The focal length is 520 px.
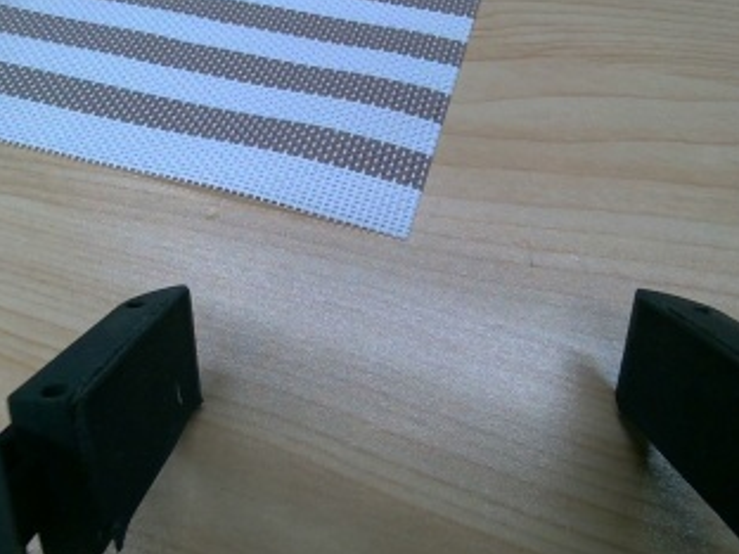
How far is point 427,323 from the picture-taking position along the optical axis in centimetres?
10.8

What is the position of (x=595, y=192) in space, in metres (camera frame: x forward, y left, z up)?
(0.125, -0.055, 0.020)

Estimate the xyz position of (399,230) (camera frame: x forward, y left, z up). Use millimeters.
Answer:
(119, -7, 11)

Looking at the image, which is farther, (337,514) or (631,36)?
(631,36)

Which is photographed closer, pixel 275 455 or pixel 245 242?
pixel 275 455

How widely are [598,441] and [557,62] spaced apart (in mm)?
106

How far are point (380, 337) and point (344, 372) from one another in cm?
1.0

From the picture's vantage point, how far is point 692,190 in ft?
0.41

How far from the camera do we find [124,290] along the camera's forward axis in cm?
11.1

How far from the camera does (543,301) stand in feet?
0.36

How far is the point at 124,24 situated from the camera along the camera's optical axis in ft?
0.50

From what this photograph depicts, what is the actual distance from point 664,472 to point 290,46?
14.0 cm

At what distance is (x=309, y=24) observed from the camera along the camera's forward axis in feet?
0.51

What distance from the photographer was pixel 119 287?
0.11m

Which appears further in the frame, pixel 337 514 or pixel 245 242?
pixel 245 242

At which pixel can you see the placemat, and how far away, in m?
[335,162], 0.128 m

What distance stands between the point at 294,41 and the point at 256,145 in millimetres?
41

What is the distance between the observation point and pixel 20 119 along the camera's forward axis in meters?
0.14
